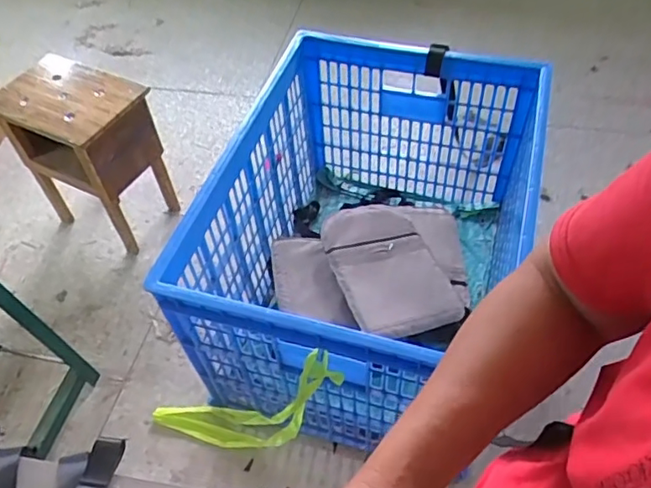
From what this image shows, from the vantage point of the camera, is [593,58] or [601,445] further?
[593,58]

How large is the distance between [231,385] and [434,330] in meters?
0.481

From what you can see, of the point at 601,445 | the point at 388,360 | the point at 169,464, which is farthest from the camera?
the point at 169,464

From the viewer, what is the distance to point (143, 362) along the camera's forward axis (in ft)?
4.776

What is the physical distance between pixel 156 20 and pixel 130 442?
1.759 metres

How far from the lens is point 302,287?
1.392m

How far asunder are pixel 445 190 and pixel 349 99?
377 millimetres

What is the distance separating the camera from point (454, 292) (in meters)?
1.440

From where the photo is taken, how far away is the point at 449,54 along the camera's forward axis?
1237 millimetres

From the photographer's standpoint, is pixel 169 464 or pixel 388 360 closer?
pixel 388 360

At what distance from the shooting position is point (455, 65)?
49.65 inches

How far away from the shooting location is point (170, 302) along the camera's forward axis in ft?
3.370

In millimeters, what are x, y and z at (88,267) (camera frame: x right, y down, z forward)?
(-679, 66, 1668)

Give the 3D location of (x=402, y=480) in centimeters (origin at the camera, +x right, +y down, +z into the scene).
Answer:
(4.0, 12.2, 29.9)

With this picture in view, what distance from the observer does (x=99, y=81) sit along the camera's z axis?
149.1cm

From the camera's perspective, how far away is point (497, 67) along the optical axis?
4.105ft

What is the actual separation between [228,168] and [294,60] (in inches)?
13.76

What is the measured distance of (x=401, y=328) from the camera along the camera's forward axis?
1.314m

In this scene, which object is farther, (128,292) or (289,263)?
(128,292)

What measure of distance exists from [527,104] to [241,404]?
950mm

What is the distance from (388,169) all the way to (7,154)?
50.01 inches

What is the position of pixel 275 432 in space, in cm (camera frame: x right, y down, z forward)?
(-11.0, 41.4, 127.3)

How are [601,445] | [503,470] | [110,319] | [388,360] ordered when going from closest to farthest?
[601,445] < [503,470] < [388,360] < [110,319]
